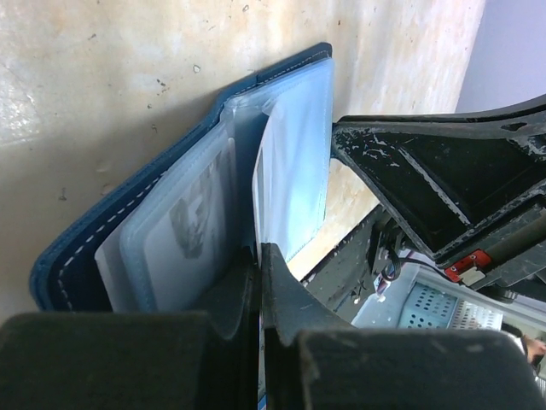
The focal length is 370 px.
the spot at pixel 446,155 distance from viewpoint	17 cm
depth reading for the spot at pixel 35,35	7 cm
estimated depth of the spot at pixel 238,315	8 cm
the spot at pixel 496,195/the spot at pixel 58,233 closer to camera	the spot at pixel 58,233
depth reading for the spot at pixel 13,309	8 cm
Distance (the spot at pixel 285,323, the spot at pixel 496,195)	13 cm
